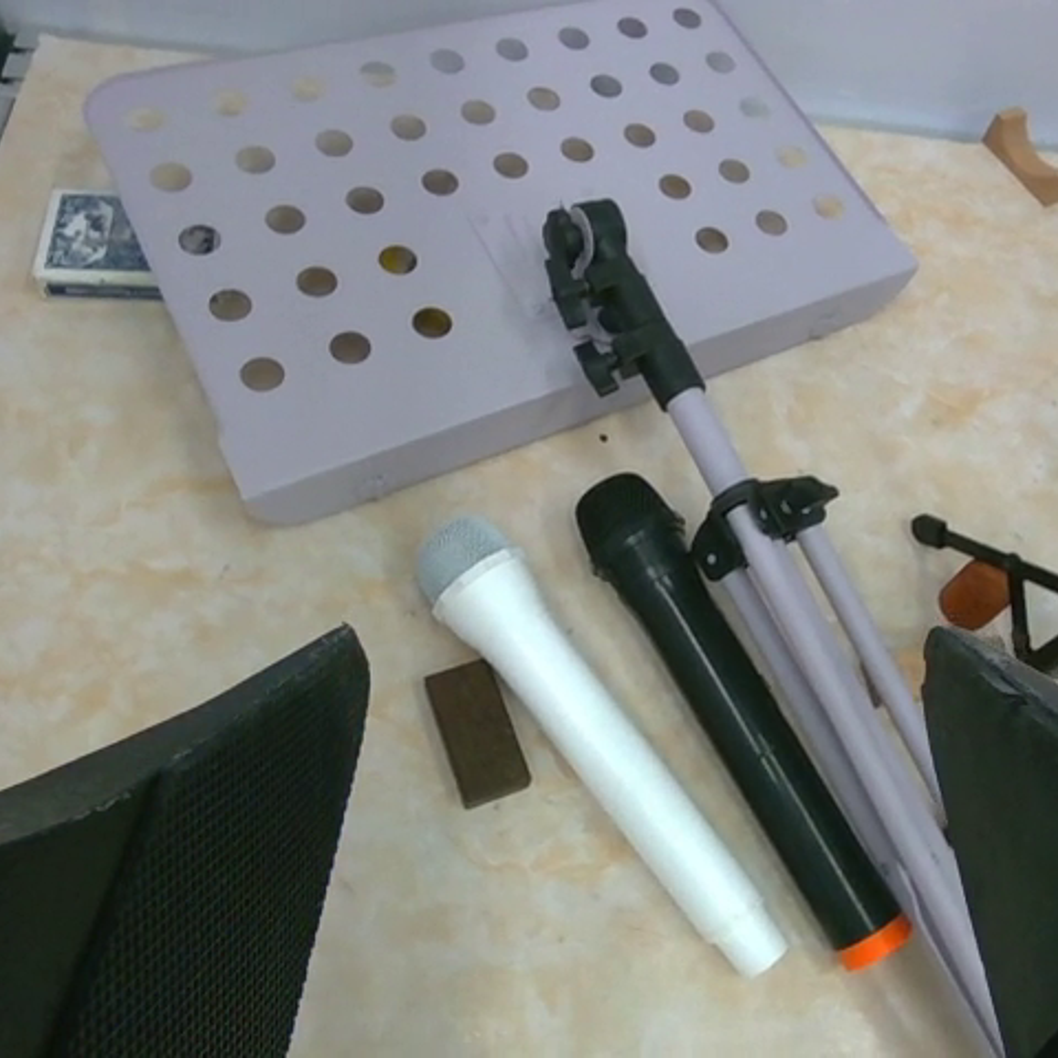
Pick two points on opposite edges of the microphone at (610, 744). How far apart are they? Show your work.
Actual size ≈ 23.4 cm
Endpoints: (434, 533), (783, 951)
Apparent size = √((783 - 434)² + (951 - 533)²) = 545 px
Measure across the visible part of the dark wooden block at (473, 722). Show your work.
Actual size ≈ 6.0 cm
Endpoints: (456, 669), (499, 799)
Apparent size = √((499 - 456)² + (799 - 669)²) = 137 px
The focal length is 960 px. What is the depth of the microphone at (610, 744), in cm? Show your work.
Depth = focal length · actual size / apparent size = 960 · 23.4 / 545 = 41.2 cm
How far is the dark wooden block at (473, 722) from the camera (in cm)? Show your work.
Depth = focal length · actual size / apparent size = 960 · 6.0 / 137 = 42.0 cm
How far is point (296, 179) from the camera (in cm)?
50.2
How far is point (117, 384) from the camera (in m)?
0.482
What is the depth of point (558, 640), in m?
0.417
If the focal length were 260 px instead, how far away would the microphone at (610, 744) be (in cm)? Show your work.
Depth = focal length · actual size / apparent size = 260 · 23.4 / 545 = 11.2 cm
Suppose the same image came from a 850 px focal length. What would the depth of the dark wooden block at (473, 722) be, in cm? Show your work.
Depth = focal length · actual size / apparent size = 850 · 6.0 / 137 = 37.2 cm
